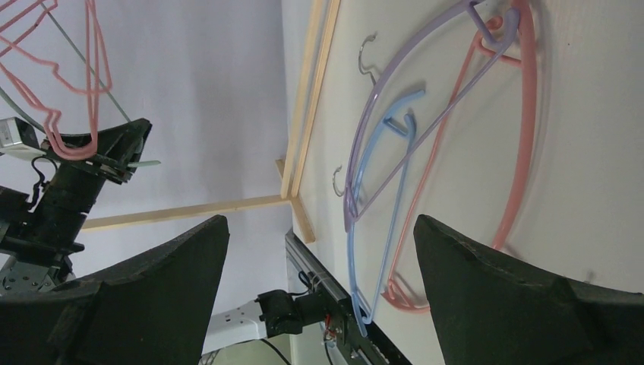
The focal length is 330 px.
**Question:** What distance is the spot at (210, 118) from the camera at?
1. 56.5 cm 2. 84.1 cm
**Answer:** 2.

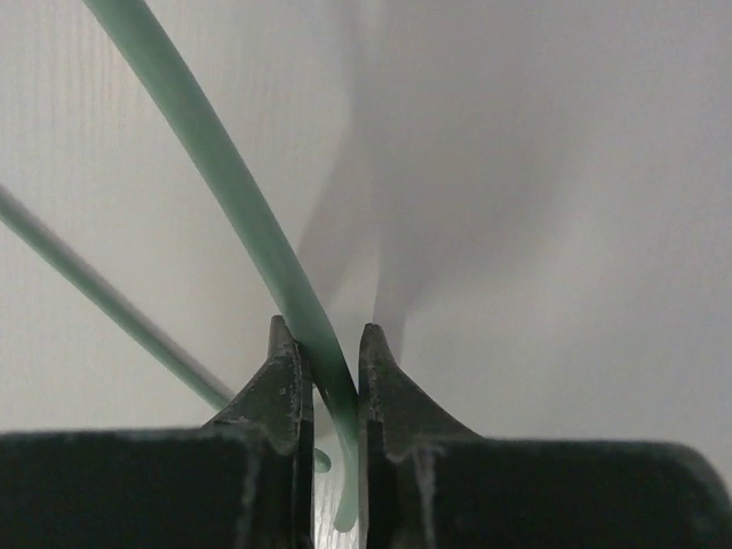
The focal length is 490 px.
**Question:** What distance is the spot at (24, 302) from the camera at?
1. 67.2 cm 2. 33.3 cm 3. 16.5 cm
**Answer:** 3.

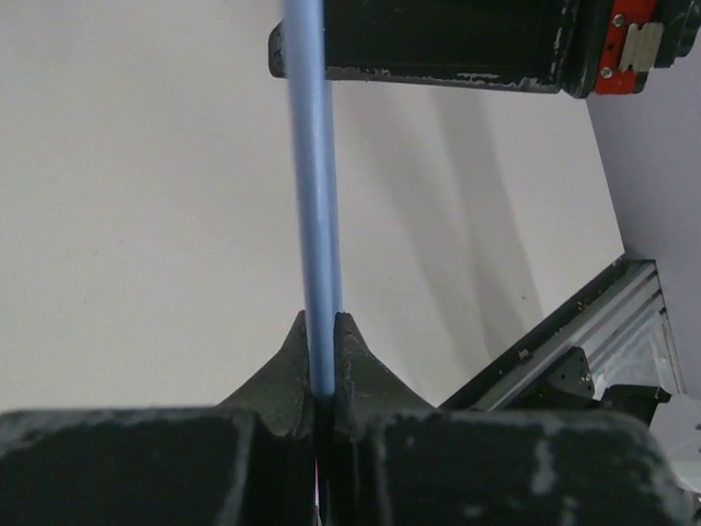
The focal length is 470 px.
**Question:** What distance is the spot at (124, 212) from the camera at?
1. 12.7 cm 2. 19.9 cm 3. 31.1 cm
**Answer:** 3.

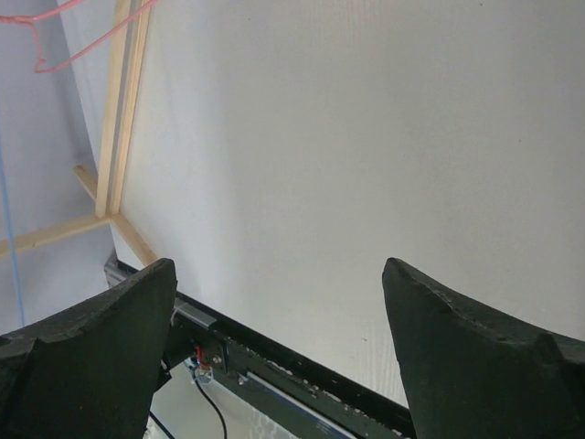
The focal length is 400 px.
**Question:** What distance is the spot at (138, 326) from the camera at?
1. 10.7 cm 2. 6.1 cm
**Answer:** 1.

